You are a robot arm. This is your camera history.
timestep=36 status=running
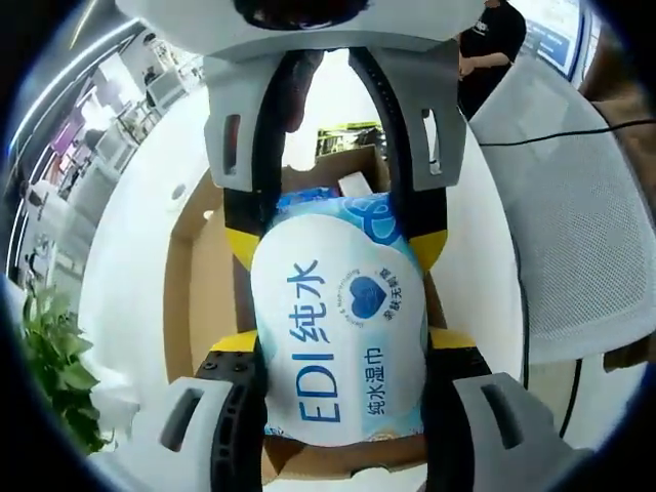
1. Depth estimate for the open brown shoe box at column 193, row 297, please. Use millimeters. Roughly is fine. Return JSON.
{"estimate_mm": 241}
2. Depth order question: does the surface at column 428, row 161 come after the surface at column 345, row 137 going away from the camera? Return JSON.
{"estimate": false}
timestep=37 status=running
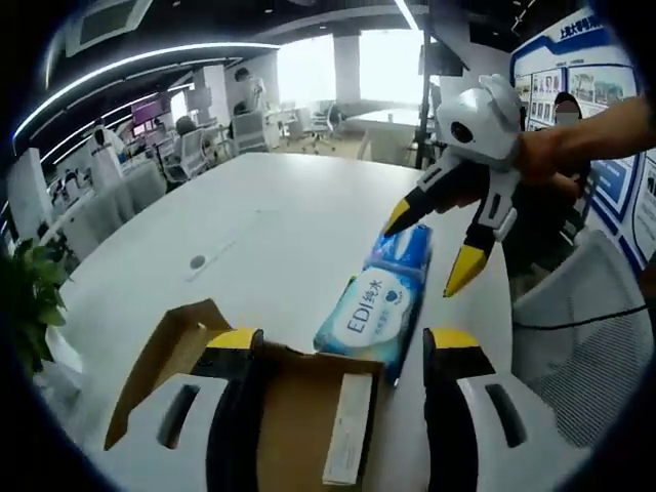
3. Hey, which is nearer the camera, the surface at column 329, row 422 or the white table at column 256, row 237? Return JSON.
{"estimate": "surface at column 329, row 422"}
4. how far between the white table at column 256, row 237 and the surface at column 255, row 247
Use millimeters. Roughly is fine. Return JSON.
{"estimate_mm": 34}
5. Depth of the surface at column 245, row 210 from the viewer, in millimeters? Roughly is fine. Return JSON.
{"estimate_mm": 549}
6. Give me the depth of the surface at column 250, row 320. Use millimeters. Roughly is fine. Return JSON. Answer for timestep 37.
{"estimate_mm": 291}
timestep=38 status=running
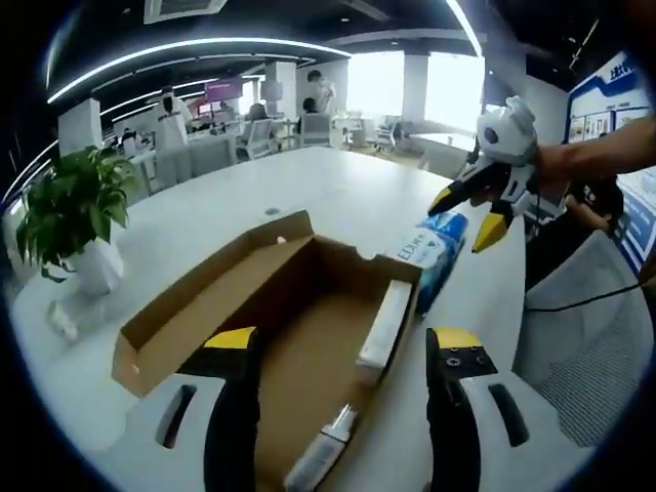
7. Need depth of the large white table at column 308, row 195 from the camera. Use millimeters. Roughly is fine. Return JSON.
{"estimate_mm": 626}
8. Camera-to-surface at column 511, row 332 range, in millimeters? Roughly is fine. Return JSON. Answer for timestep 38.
{"estimate_mm": 238}
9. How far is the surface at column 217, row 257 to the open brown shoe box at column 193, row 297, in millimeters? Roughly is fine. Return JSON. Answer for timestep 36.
{"estimate_mm": 100}
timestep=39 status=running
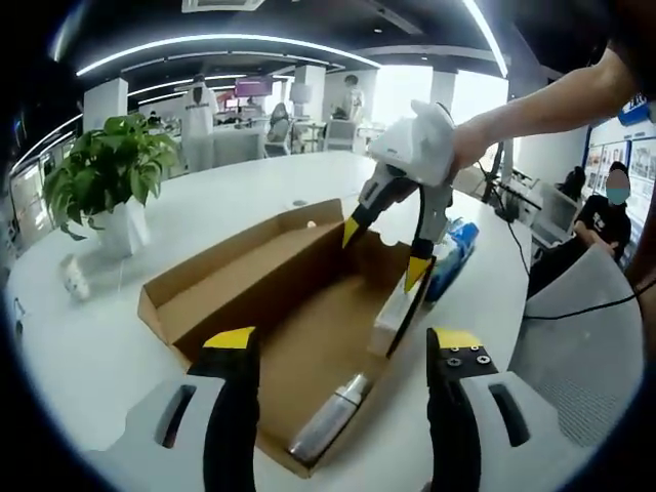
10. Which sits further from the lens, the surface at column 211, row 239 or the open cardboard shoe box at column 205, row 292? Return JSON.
{"estimate": "surface at column 211, row 239"}
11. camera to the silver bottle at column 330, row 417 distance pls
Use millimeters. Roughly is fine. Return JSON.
{"estimate_mm": 148}
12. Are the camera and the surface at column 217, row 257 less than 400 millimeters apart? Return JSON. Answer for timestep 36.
{"estimate": true}
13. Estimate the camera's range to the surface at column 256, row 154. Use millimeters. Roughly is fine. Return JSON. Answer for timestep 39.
{"estimate_mm": 1084}
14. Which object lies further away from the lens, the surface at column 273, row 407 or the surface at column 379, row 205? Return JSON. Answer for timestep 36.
{"estimate": "surface at column 379, row 205"}
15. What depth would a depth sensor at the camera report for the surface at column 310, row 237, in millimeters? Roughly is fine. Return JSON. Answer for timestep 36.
{"estimate_mm": 94}
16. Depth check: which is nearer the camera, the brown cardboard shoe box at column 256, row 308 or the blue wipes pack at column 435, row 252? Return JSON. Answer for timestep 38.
{"estimate": "brown cardboard shoe box"}
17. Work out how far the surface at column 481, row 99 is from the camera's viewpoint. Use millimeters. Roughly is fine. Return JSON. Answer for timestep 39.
{"estimate_mm": 3146}
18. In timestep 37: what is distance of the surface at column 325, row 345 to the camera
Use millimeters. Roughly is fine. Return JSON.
{"estimate_mm": 221}
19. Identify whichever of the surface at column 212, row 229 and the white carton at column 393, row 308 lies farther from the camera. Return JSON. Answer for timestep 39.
{"estimate": "surface at column 212, row 229"}
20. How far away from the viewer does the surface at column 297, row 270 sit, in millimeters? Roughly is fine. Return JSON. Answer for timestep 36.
{"estimate_mm": 90}
